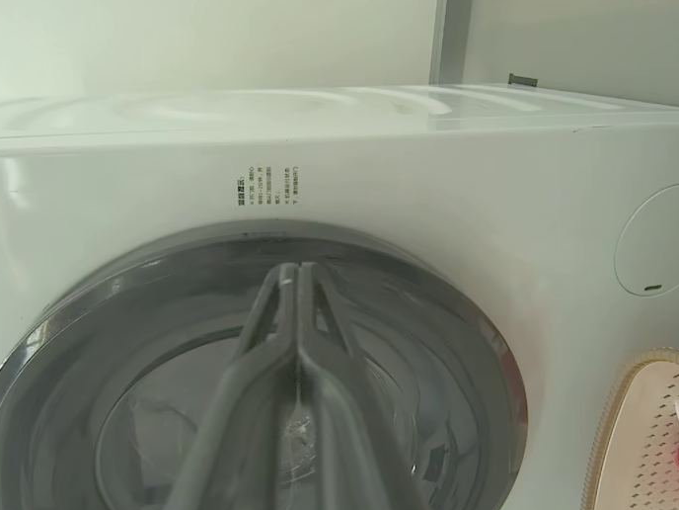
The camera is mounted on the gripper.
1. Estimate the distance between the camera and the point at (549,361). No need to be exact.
490 millimeters.
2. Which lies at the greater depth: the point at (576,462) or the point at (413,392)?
The point at (576,462).
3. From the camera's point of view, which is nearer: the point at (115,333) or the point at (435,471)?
The point at (115,333).
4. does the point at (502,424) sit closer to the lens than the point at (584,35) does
Yes.
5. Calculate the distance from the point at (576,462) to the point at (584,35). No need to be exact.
557 millimeters.
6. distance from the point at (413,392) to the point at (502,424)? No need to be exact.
92 millimeters.
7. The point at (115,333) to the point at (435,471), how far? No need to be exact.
331 millimeters.
